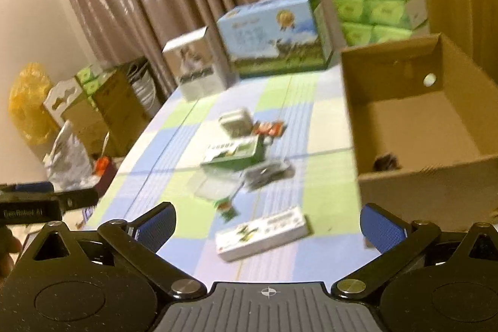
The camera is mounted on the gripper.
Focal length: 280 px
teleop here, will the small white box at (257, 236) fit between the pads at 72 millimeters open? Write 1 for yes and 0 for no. 1
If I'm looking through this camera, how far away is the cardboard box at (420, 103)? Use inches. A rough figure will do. Close to 20 inches.
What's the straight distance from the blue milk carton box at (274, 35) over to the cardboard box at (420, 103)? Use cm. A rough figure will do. Roughly 41 centimeters.
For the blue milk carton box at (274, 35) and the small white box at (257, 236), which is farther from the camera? The more distant is the blue milk carton box.
